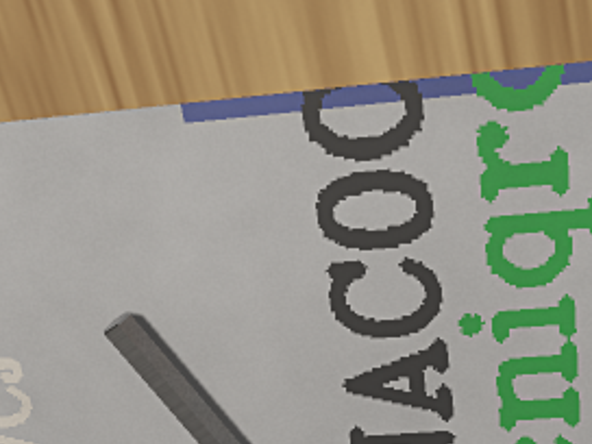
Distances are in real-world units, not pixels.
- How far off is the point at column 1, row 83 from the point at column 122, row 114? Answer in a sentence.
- The point at column 122, row 114 and the point at column 1, row 83 sit about 2.7 cm from each other.
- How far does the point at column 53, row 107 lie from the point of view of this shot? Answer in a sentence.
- The point at column 53, row 107 appears at a camera distance of 23.1 cm.
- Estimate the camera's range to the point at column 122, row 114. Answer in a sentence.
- Looking through the camera, the point at column 122, row 114 is about 22.8 cm away.
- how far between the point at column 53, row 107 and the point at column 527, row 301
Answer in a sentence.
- The actual distance between the point at column 53, row 107 and the point at column 527, row 301 is close to 11.4 cm.
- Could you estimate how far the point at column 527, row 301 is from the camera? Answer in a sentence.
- The point at column 527, row 301 has a depth from the camera of 22.9 cm.
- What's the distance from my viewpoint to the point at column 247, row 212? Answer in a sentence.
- The camera depth at the point at column 247, row 212 is 23.2 cm.
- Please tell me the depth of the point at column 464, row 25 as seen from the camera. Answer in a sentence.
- Looking through the camera, the point at column 464, row 25 is about 21.2 cm away.
